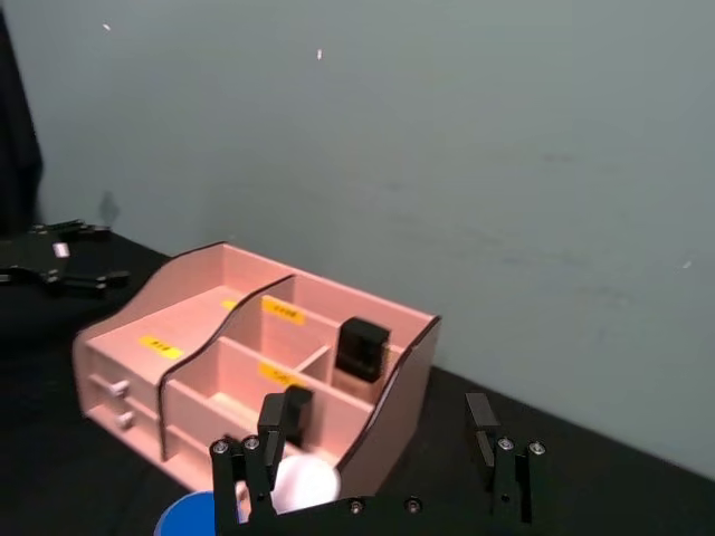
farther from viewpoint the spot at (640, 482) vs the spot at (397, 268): spot at (397, 268)
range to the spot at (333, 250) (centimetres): 62.7
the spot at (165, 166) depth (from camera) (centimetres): 75.3
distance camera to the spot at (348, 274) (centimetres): 62.6
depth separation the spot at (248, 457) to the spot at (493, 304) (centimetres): 39.8
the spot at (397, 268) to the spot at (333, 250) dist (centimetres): 10.0
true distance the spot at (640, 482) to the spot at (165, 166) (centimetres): 79.0
